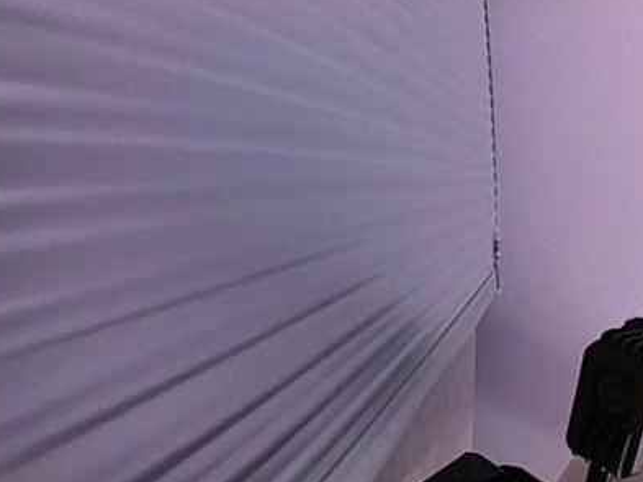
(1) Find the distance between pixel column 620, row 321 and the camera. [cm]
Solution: The camera sees pixel column 620, row 321 at a depth of 56.8 cm.
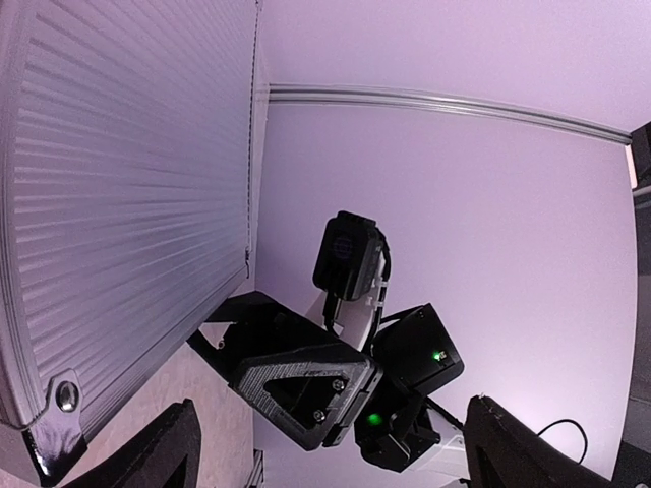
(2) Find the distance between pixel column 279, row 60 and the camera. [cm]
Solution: The camera sees pixel column 279, row 60 at a depth of 59.9 cm.
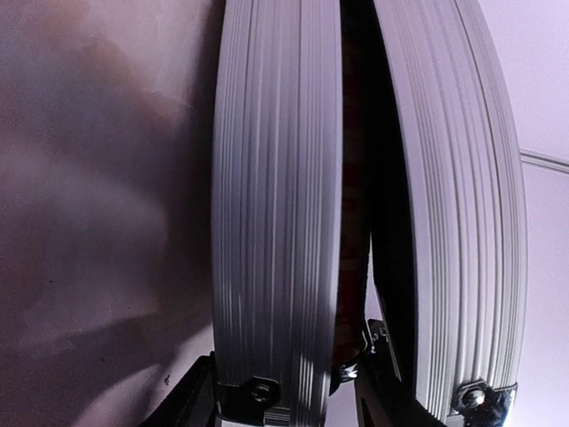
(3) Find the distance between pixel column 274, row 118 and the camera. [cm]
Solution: The camera sees pixel column 274, row 118 at a depth of 6.9 cm.
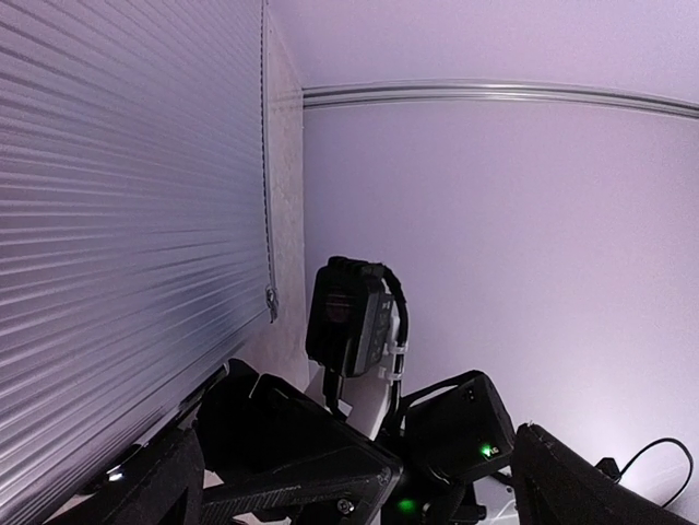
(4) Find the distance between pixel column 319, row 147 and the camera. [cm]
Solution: The camera sees pixel column 319, row 147 at a depth of 68.2 cm.
